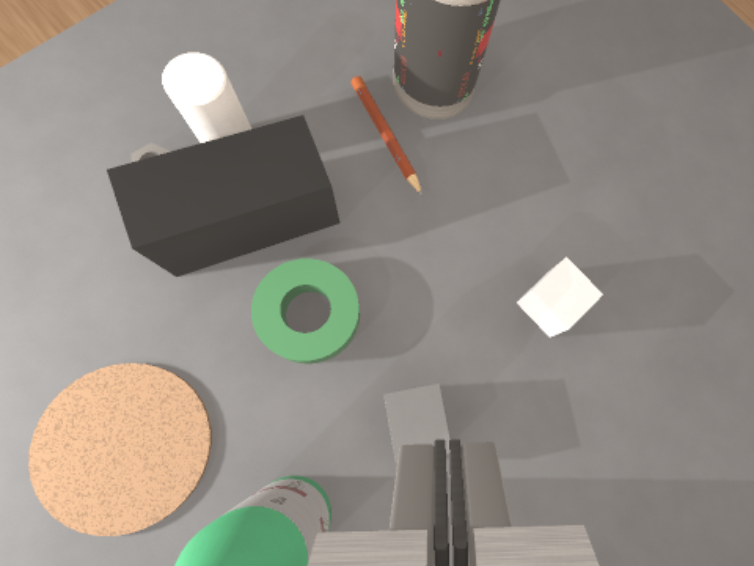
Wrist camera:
1. How far is the block located at (x=225, y=197) from the tool's pointing line, up or down, in the wrist camera image in inches? Count up as positive.
+1.6
2. how far up or down should you move the gripper, in its own frame, to line up on the cylinder located at (x=204, y=96) in inches? Count up as positive.
+3.7
3. Is the robot's tool lined up with the block located at (x=417, y=417), allowing 1.8 inches of error?
No
4. I'd like the distance from the camera to the block located at (x=225, y=197). Use inches.
10.4
5. How far do I need to slide sideways to line up with the cylinder located at (x=204, y=96) in inches? Use signs: + is left.
+5.2
